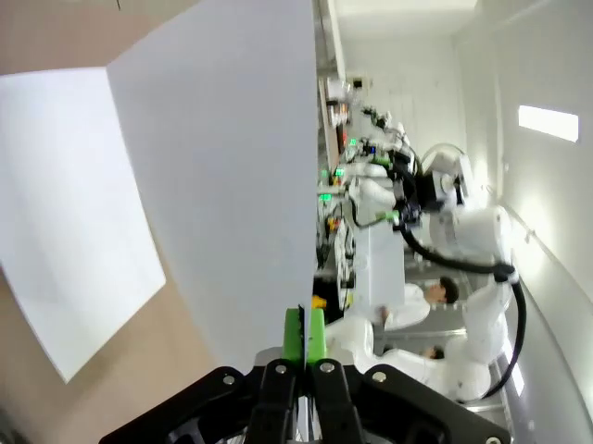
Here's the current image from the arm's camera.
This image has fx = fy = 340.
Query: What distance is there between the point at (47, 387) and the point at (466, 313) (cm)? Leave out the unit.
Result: 82.9
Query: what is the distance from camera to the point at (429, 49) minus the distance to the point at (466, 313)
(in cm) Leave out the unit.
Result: 327.5
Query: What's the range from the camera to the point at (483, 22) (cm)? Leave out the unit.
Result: 286.4
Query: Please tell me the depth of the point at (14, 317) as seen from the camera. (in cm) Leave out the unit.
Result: 20.9
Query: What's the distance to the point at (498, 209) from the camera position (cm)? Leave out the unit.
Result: 58.3
